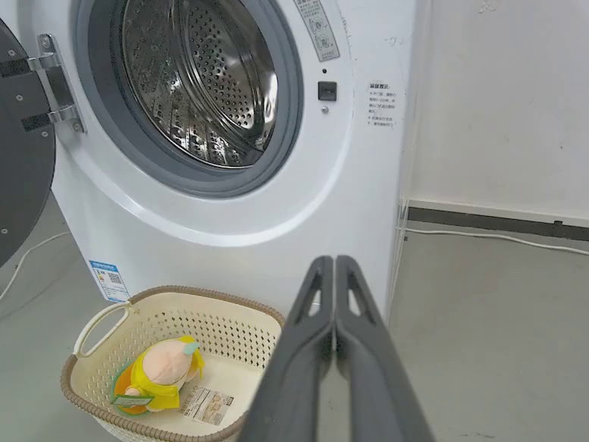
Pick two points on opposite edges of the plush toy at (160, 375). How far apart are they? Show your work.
Actual size ~ 14.1 cm
Endpoints: (115, 384), (202, 368)
Apparent size = sqrt((202 - 115)**2 + (384 - 368)**2) = 88 px
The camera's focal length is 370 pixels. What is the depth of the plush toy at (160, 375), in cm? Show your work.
Depth = focal length * actual size / apparent size = 370 * 14.1 / 88 = 59.3 cm
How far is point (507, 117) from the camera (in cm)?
88.0
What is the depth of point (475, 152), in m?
0.948
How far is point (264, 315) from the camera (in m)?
0.616
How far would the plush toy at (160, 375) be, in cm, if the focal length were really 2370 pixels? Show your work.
Depth = focal length * actual size / apparent size = 2370 * 14.1 / 88 = 379.7 cm
